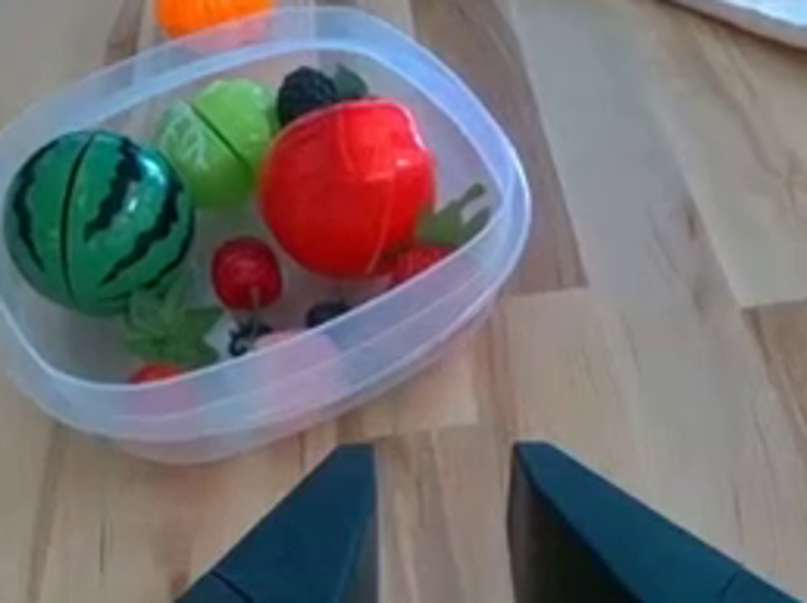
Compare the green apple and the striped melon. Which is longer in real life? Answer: striped melon
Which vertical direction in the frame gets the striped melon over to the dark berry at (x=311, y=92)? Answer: up
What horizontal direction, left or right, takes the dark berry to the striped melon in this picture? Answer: left
